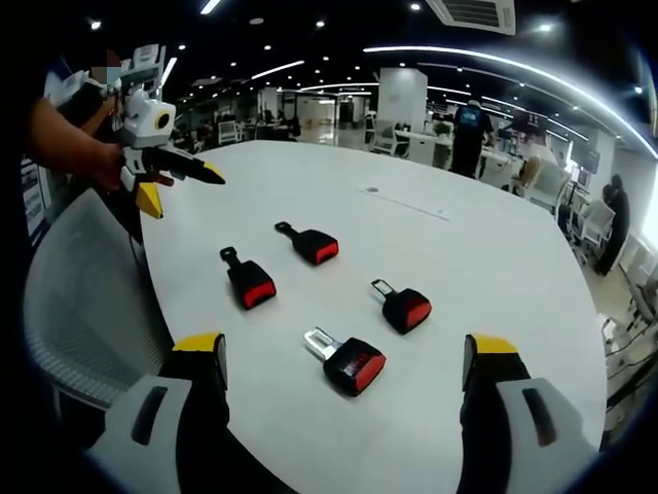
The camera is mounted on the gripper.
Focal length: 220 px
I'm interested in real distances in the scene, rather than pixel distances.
As the crow flies, the point at (230, 164) to the point at (263, 247) is 0.951 meters.
Ranking the point at (312, 301) and the point at (230, 164) by depth, the farther comes out as the point at (230, 164).
Looking through the camera, the point at (252, 367) is about 0.206 meters away.
The distance separating the point at (284, 322) and the point at (252, 367) is roughly 0.076 meters.
The point at (227, 138) lies at roughly 4.180 meters from the camera.
The distance between the lens and the point at (263, 247) is 0.406 meters.
